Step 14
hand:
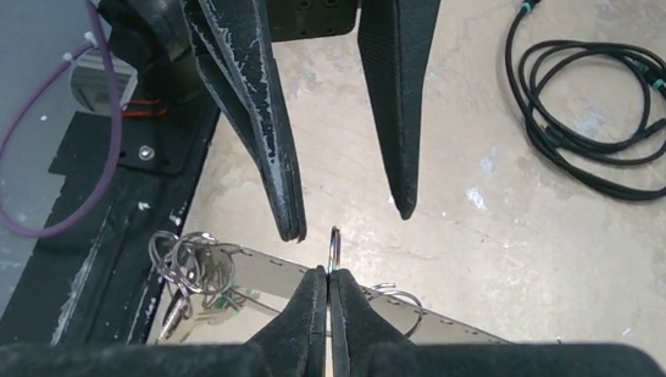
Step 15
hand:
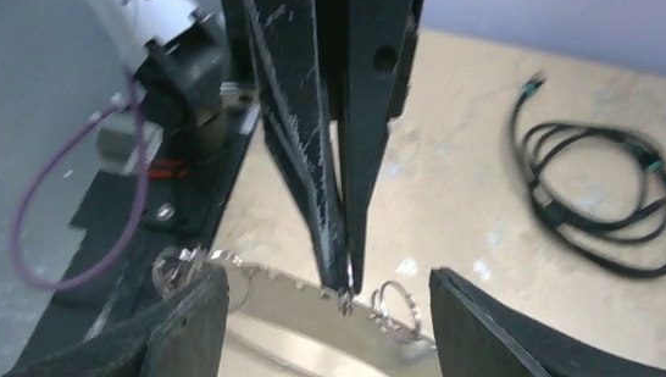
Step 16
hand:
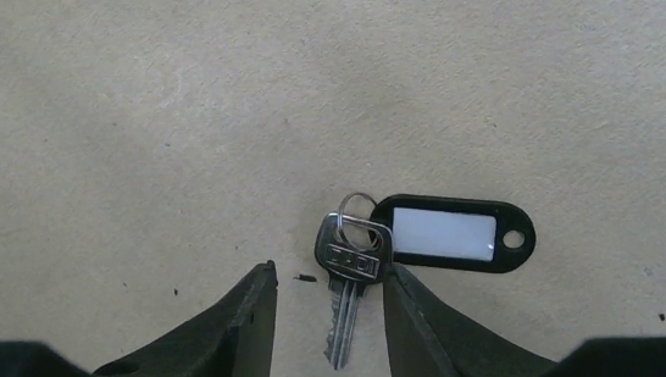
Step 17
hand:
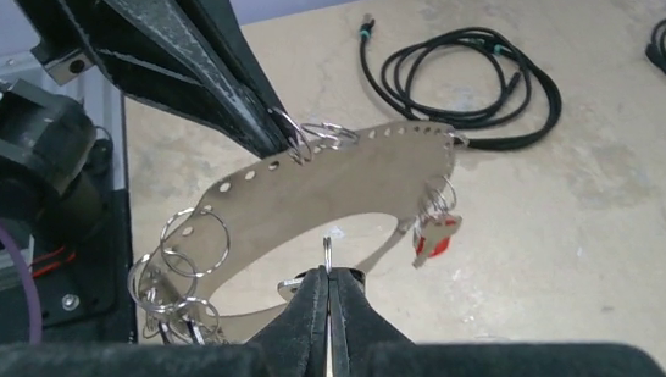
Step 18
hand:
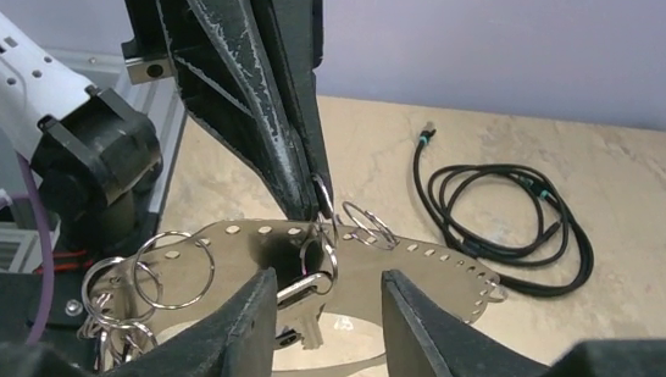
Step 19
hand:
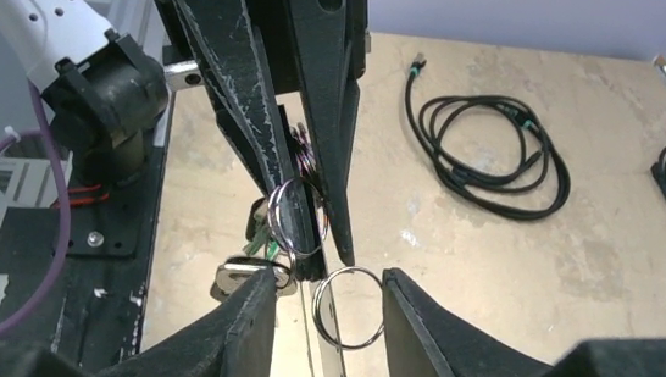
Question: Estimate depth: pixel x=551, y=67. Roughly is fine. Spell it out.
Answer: seventy-six centimetres

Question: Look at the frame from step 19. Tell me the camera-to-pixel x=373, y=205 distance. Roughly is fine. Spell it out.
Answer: fifty-six centimetres

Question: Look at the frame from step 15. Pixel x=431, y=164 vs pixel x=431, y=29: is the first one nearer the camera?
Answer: yes

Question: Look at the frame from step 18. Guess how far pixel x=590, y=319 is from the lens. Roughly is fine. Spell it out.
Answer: fifty-three centimetres

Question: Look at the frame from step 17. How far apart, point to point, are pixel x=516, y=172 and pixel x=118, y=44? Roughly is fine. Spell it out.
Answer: forty-one centimetres

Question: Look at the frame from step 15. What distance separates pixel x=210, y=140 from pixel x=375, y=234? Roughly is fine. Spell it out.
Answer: eighteen centimetres

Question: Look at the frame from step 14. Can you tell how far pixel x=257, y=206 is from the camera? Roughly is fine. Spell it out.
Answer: forty-seven centimetres

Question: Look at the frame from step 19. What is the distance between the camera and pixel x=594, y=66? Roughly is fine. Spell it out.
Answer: seventy-eight centimetres

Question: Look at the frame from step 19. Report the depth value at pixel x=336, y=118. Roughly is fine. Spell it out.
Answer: fifteen centimetres

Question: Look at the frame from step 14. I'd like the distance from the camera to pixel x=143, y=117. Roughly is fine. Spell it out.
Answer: forty-nine centimetres

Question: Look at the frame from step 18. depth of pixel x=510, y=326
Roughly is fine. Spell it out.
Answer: fifty-one centimetres

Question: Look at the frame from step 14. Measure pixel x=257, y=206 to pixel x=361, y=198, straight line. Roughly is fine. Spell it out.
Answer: nine centimetres

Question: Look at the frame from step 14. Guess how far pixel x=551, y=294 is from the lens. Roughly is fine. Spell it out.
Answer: forty-four centimetres

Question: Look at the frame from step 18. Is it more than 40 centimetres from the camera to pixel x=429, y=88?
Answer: yes

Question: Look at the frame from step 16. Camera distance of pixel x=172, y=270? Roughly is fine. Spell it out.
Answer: eighteen centimetres

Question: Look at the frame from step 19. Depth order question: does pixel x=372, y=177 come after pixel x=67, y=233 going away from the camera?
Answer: yes

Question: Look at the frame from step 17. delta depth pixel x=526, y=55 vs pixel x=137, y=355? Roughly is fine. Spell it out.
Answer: fifty-eight centimetres

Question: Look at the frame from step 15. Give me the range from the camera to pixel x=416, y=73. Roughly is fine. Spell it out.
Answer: sixty-three centimetres

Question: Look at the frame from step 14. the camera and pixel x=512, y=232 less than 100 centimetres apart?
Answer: yes

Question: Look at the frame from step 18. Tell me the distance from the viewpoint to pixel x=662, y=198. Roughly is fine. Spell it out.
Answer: sixty-seven centimetres

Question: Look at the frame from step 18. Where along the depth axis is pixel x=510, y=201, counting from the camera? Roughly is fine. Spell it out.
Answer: sixty-two centimetres

